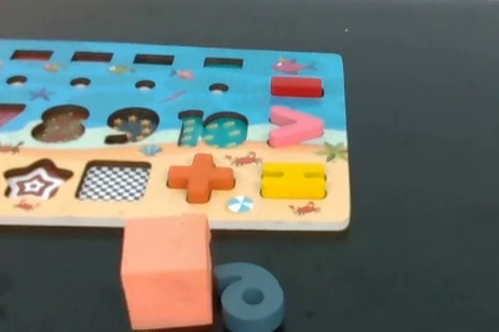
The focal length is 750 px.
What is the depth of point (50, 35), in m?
0.484
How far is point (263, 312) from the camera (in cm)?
29.2
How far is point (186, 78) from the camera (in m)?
0.447
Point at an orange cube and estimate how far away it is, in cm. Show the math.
Position in the image: (165, 271)
Endpoints: (163, 217), (169, 331)
Size in the image = √((169 − 163)² + (331 − 217)²) = 114 px
Real size ≈ 4.5 cm
Depth = focal length × real size / size in the image = 750 × 4.5 / 114 = 29.6 cm
